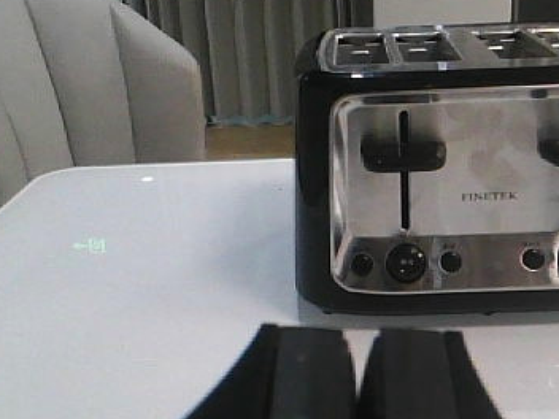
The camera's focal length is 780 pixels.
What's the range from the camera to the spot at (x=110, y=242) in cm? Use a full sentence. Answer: The z-distance from the camera to the spot at (x=110, y=242) is 72.0 cm.
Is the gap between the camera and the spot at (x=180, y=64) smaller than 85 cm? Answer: no
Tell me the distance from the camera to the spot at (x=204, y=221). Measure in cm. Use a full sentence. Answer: In this image, the depth of the spot at (x=204, y=221) is roughly 75.6 cm.
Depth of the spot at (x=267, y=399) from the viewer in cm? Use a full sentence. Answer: Along the camera's viewing axis, the spot at (x=267, y=399) is 9.7 cm out.
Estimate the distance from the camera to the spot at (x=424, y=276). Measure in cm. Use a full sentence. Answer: The distance between the lens and the spot at (x=424, y=276) is 51.2 cm.
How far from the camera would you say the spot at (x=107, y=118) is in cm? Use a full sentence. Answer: The spot at (x=107, y=118) sits 163.5 cm from the camera.
